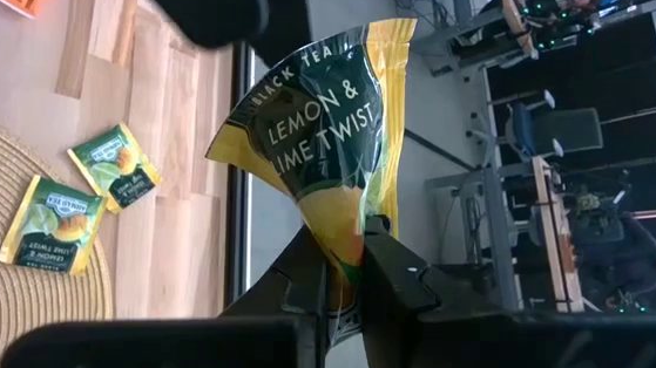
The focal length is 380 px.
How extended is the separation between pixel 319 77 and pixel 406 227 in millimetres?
2707

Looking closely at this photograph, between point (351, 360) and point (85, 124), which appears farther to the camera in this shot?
point (351, 360)

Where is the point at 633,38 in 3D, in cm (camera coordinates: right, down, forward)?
(289.7, -139.0, 370.3)

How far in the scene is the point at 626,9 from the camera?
3505 millimetres

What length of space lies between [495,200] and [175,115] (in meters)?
2.622

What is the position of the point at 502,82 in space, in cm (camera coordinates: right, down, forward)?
(201.8, -117.8, 446.9)

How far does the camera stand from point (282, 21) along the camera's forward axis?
0.329 feet

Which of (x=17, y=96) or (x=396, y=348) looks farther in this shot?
(x=17, y=96)

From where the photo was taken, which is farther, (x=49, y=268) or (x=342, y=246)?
(x=49, y=268)

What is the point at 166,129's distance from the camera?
432 millimetres

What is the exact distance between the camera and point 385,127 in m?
0.093

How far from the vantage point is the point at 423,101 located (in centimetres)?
332.9

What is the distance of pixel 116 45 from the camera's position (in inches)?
15.69

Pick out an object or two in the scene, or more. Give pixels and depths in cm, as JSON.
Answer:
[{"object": "yellow-green tea sachet", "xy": [329, 118], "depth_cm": 8.4}]

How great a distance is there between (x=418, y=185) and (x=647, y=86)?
99.14 inches

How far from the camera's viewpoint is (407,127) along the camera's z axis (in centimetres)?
298.0

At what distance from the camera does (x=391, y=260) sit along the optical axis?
0.079 m

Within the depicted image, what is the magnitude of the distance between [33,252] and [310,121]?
0.343m
